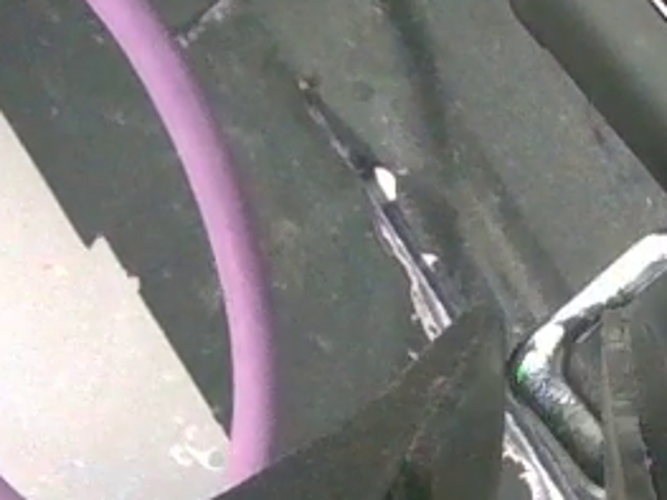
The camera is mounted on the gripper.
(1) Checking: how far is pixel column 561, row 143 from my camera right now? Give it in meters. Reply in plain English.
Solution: Pixel column 561, row 143 sits about 0.188 metres away.
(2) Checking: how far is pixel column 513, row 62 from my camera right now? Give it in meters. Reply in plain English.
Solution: Pixel column 513, row 62 sits about 0.191 metres away.
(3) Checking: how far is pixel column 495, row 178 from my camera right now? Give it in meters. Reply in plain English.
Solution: Pixel column 495, row 178 sits about 0.195 metres away.
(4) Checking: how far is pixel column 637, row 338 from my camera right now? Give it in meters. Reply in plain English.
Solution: Pixel column 637, row 338 sits about 0.125 metres away.
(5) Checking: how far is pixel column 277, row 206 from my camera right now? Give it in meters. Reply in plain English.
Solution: Pixel column 277, row 206 sits about 0.218 metres away.
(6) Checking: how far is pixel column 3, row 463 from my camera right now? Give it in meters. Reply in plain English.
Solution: Pixel column 3, row 463 sits about 0.267 metres away.
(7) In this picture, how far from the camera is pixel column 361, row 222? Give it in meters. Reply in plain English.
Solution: 0.209 metres, roughly.
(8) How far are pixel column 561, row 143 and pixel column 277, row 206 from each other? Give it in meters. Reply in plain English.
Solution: ~0.058 metres
